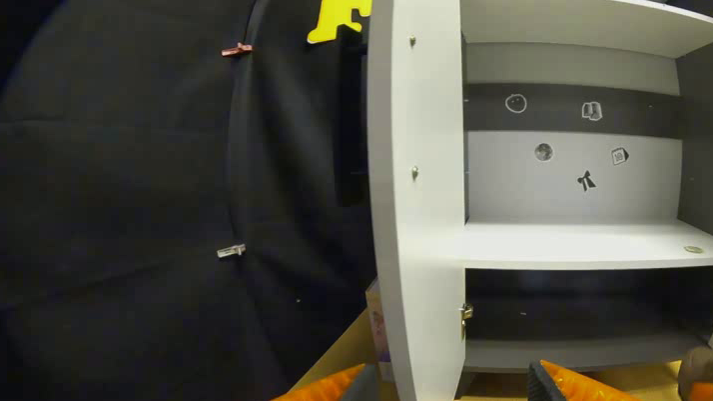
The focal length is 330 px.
Work out how far the white shelf located at (594,243) is from the camera's viewpoint.
Options: 40.8 in | 14.7 in | 20.7 in | 29.1 in
14.7 in
Compute the depth of pixel (321,90) in camera coordinates.
Options: 117.3 in | 19.0 in | 34.8 in | 63.9 in
34.8 in
Would pixel (550,292) be more than 12 in from the camera in this shot?
Options: Yes | No
Yes
Which one is less deep in the scene, pixel (349,254) or pixel (667,182)?
Options: pixel (667,182) | pixel (349,254)
pixel (667,182)
Along the viewing direction, how far away is pixel (259,343)?
Options: 61.5 in | 34.7 in
34.7 in
